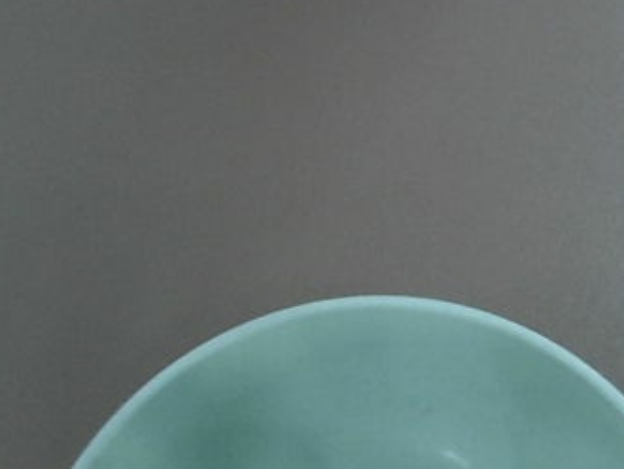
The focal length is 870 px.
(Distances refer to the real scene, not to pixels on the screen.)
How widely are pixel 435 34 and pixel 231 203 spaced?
0.10 m

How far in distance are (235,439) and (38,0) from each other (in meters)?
0.22

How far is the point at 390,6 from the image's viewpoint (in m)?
0.33

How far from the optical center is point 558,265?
0.26 metres

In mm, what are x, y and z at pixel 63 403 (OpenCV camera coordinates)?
(-69, 47, 249)

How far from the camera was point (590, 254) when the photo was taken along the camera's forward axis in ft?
0.84

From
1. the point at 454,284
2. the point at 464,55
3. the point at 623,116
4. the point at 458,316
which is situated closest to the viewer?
the point at 458,316

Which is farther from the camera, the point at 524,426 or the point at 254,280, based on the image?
the point at 254,280

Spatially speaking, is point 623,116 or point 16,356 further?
point 623,116

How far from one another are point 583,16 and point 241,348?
198 mm

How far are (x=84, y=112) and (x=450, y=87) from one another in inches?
4.92

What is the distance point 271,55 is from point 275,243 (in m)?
0.08

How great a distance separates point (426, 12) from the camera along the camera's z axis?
0.32 metres

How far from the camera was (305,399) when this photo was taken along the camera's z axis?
0.649 ft

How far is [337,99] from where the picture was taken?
0.30 metres

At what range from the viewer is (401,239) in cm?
26.8

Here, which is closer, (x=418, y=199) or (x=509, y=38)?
(x=418, y=199)

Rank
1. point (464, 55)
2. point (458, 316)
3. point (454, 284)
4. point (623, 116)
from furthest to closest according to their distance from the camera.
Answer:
1. point (464, 55)
2. point (623, 116)
3. point (454, 284)
4. point (458, 316)

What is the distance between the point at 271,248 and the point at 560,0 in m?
0.14

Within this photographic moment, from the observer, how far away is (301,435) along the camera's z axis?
0.20 metres

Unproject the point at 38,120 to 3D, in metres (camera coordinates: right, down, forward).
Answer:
(-0.092, -0.038, 0.311)

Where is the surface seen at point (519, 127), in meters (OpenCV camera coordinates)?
(0.068, -0.035, 0.287)

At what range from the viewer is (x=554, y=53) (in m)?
0.30
